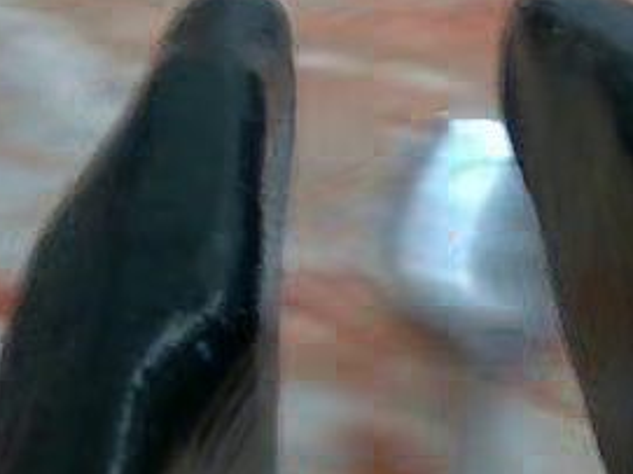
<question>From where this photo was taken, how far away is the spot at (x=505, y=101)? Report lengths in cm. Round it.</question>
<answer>Roughly 12 cm from the viewpoint.</answer>
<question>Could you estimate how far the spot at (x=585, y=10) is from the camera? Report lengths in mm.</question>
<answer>The depth is 86 mm.</answer>
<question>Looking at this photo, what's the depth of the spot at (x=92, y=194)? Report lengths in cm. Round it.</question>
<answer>Looks like 7 cm.</answer>
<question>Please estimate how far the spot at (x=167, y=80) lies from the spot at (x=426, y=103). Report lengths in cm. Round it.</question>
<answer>Roughly 16 cm.</answer>
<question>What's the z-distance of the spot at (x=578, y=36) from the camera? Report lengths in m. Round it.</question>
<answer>0.08 m, roughly.</answer>
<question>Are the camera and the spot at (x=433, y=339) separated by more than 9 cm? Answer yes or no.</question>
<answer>Yes.</answer>
